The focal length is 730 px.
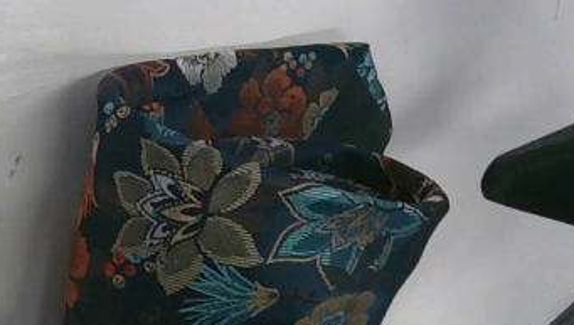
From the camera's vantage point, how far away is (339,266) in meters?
0.161

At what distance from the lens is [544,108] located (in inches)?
17.56

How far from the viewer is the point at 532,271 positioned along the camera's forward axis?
1.586 feet

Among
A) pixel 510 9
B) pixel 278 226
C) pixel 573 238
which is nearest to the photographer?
pixel 278 226

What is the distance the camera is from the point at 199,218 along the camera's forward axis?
153 millimetres

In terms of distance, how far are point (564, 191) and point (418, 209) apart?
89 millimetres

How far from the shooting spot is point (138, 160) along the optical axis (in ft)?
0.510

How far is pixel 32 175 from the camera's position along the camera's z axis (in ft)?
0.546

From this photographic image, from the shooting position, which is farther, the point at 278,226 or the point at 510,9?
the point at 510,9

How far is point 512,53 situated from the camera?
393 millimetres

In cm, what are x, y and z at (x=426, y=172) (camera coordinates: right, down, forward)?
(5.9, 0.6, 33.8)

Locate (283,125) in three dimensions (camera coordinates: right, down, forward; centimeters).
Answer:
(-0.2, -1.0, 21.9)

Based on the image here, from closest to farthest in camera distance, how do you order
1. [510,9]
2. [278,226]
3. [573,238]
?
[278,226] → [510,9] → [573,238]

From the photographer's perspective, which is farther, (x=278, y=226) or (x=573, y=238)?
(x=573, y=238)

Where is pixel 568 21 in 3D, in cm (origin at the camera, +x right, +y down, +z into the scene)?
(15.0, -7.5, 45.0)

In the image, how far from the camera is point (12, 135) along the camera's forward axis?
6.34 inches

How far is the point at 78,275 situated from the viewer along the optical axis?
0.158m

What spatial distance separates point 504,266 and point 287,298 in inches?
12.17

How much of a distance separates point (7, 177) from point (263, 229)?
0.060m

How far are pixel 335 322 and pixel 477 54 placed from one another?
0.220m

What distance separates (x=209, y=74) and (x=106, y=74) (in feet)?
0.102

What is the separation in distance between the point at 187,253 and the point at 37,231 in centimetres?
4.3

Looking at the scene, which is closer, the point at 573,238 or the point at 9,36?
the point at 9,36
